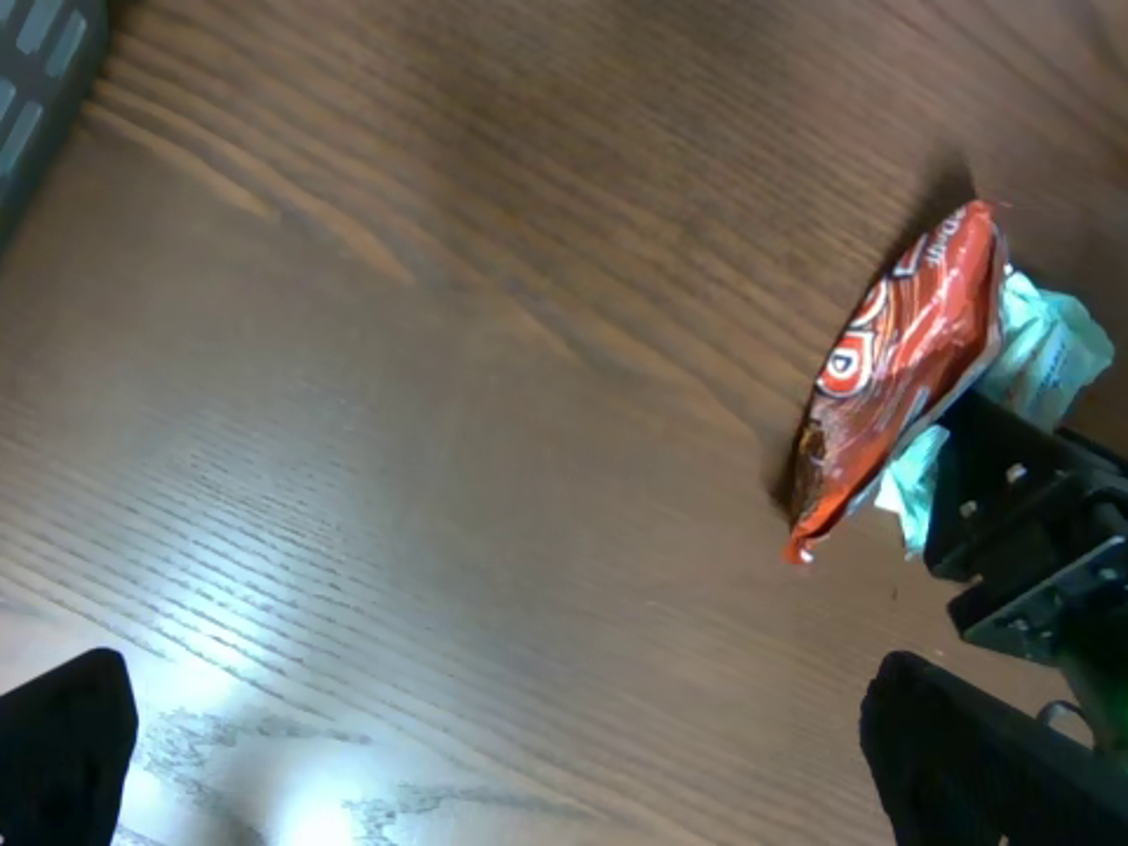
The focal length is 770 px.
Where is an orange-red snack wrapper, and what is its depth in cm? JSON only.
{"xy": [922, 339], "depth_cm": 31.1}
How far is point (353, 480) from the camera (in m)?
0.315
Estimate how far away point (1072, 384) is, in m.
0.311
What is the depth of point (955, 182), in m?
0.335
